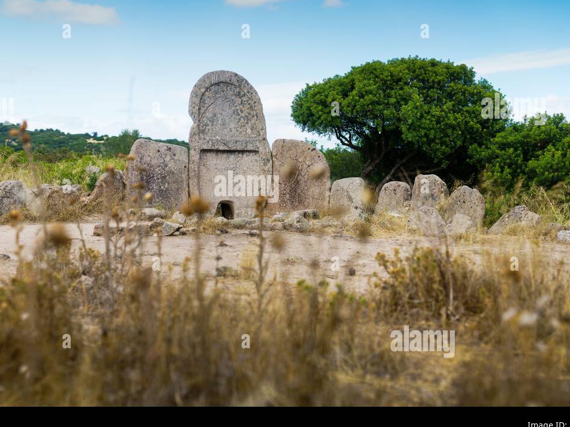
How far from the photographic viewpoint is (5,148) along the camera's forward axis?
1826cm

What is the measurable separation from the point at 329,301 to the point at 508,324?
1.38 meters

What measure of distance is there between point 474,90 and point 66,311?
13.4 meters

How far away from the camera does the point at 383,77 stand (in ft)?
50.3

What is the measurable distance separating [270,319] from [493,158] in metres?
11.2

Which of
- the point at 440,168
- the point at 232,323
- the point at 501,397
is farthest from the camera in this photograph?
the point at 440,168

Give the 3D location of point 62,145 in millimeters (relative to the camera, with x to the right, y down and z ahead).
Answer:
(-12848, -3960, 34575)

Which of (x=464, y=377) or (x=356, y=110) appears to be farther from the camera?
(x=356, y=110)

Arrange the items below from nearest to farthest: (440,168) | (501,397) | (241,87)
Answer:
(501,397) → (241,87) → (440,168)

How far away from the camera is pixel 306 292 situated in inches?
148

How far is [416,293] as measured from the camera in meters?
4.47

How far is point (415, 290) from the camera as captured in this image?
447cm

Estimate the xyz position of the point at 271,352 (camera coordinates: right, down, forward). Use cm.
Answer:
(-7, 67, 295)

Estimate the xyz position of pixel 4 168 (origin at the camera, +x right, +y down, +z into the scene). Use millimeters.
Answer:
(-6833, -1099, 14465)

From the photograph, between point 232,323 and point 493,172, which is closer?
point 232,323

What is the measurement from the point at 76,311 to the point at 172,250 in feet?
9.96

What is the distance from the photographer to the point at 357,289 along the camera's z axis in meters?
5.19

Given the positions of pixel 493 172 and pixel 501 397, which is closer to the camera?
pixel 501 397

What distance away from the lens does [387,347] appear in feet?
11.7

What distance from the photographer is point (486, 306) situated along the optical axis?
409 centimetres

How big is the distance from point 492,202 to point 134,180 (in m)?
6.77

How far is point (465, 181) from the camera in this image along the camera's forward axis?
15.3 metres
